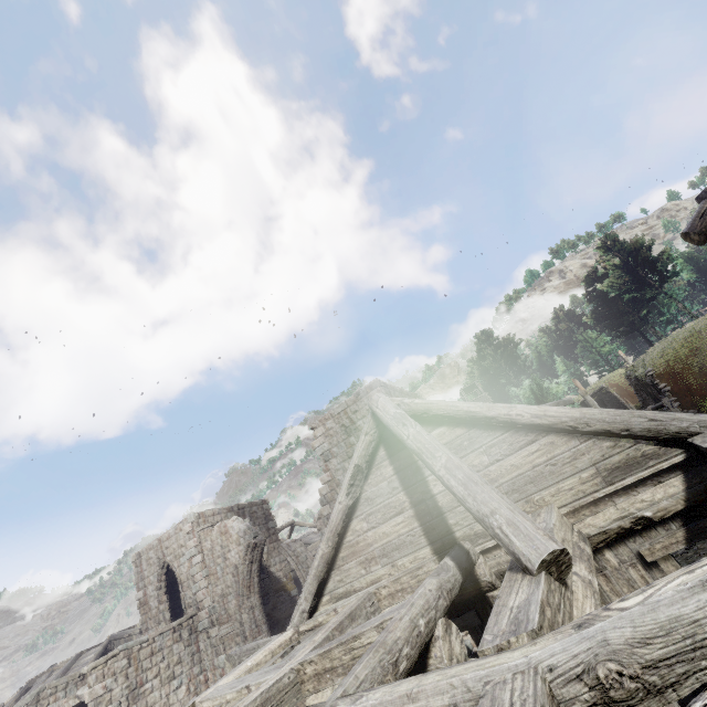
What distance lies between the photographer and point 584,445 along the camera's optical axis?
5.80 metres

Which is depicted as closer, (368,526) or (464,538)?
(464,538)

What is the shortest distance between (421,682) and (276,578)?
2276 cm

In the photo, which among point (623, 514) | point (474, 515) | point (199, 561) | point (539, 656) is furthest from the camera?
point (199, 561)

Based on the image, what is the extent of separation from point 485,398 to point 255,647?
163ft

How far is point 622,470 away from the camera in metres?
5.50

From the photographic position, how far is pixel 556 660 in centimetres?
203

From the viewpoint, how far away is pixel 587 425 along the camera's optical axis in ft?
18.8

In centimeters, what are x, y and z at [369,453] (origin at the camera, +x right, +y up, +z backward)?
(35, -216, -762)

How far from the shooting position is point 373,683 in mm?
3166

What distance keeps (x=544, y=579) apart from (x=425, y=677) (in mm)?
1362

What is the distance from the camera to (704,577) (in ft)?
6.07

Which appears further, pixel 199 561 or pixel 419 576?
pixel 199 561

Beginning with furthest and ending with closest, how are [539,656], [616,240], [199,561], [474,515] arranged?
[616,240] → [199,561] → [474,515] → [539,656]

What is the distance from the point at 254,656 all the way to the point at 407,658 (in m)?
4.92

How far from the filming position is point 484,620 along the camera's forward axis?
6219 millimetres

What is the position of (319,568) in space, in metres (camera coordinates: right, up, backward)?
(-0.74, -4.70, -7.74)

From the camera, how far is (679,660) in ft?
5.80

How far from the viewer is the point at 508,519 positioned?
371 cm

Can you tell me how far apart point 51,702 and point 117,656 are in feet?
11.1

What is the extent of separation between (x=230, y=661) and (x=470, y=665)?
918 centimetres

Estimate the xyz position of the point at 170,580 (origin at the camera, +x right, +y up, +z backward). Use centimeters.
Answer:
(-1142, -1418, -2208)

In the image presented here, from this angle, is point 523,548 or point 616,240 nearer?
point 523,548
